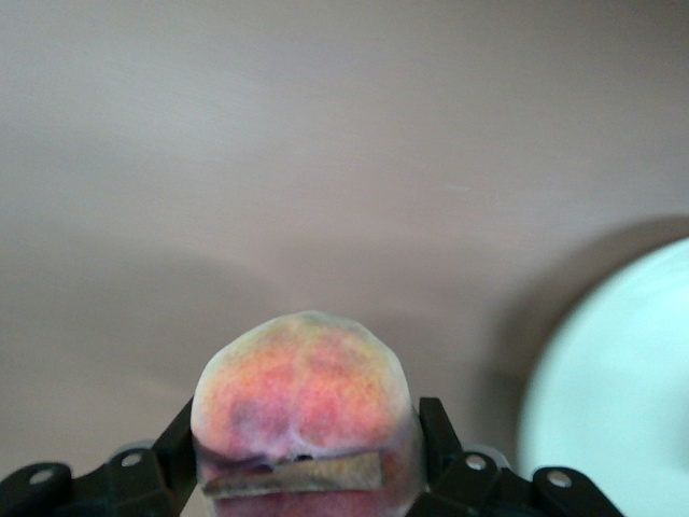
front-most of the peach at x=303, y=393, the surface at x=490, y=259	the peach at x=303, y=393
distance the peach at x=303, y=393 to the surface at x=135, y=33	22 cm
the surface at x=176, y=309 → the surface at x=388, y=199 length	14 cm
